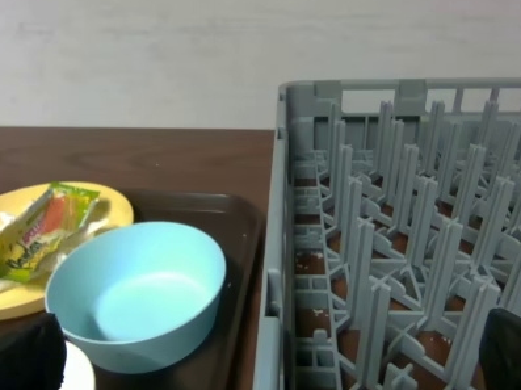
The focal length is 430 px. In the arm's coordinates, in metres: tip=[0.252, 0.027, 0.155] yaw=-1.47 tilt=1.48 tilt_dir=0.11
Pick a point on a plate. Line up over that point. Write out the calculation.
Plate: pixel (15, 302)
Going straight down, the gripper lands: below the picture
Gap right in the picture ~ -0.198 m
Gap up in the picture ~ 0.171 m
Picture right, in the arm's axes = (cos(yaw), sin(yaw)) = (cos(-1.47), sin(-1.47)) = (0.101, -0.995)
Picture up, in the arm's axes = (-sin(yaw), cos(yaw)) = (0.995, 0.101)
Move = gap right * picture right + gap up * picture up = -0.198 * (0.101, -0.995) + 0.171 * (0.995, 0.101) = (0.150, 0.214) m
Goal = tip + move = (0.252, 0.027) + (0.150, 0.214) = (0.402, 0.241) m
Distance to move = sqrt(0.150**2 + 0.214**2) = 0.261 m
Lined up already (within 0.02 m)? 0.261 >= 0.02, so no
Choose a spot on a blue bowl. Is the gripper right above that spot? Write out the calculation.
Blue bowl: pixel (134, 285)
Going straight down, the gripper lands: below the picture
Gap right in the picture ~ -0.110 m
Gap up in the picture ~ 0.186 m
Picture right, in the arm's axes = (cos(yaw), sin(yaw)) = (cos(-1.47), sin(-1.47)) = (0.101, -0.995)
Picture up, in the arm's axes = (-sin(yaw), cos(yaw)) = (0.995, 0.101)
Move = gap right * picture right + gap up * picture up = -0.110 * (0.101, -0.995) + 0.186 * (0.995, 0.101) = (0.174, 0.128) m
Goal = tip + move = (0.252, 0.027) + (0.174, 0.128) = (0.426, 0.155) m
Distance to move = sqrt(0.174**2 + 0.128**2) = 0.216 m
Lined up (within 0.02 m)? 0.216 >= 0.02, so no
